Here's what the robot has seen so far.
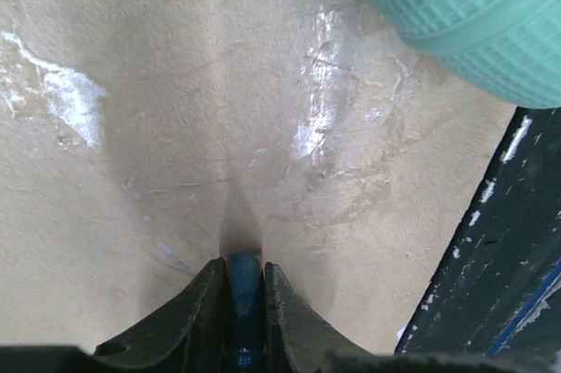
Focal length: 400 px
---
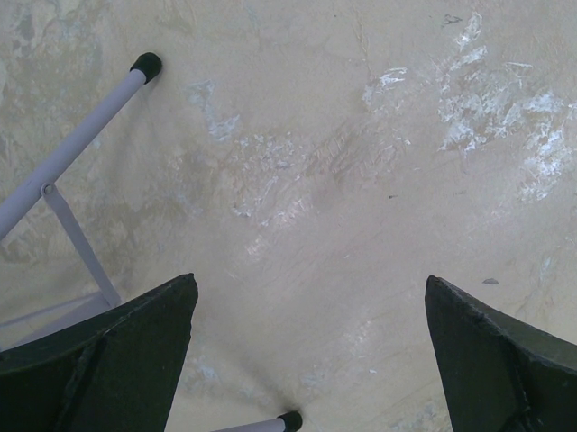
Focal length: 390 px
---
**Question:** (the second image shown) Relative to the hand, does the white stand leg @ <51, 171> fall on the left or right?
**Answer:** From what I can see, left.

